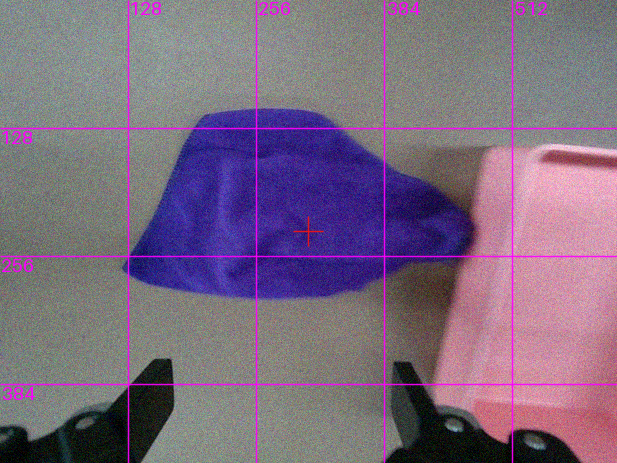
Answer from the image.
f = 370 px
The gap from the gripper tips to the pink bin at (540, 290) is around 14.1 inches.
